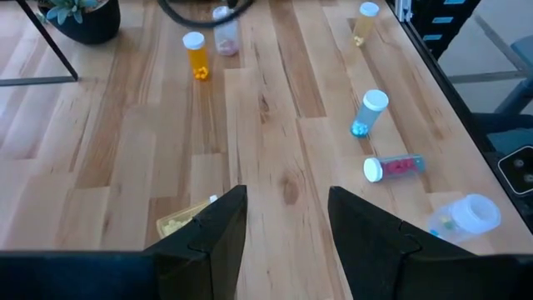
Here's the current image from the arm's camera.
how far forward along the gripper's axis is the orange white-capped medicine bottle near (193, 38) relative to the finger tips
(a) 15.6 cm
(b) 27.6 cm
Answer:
(b) 27.6 cm
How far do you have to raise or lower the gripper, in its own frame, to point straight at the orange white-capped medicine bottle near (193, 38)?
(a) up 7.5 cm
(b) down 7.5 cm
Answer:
(a) up 7.5 cm
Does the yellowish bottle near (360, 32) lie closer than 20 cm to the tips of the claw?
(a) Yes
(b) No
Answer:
(b) No
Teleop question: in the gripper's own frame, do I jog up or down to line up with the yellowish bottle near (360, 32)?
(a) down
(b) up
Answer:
(b) up
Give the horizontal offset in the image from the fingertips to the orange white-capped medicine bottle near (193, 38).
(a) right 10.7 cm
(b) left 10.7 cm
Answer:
(b) left 10.7 cm
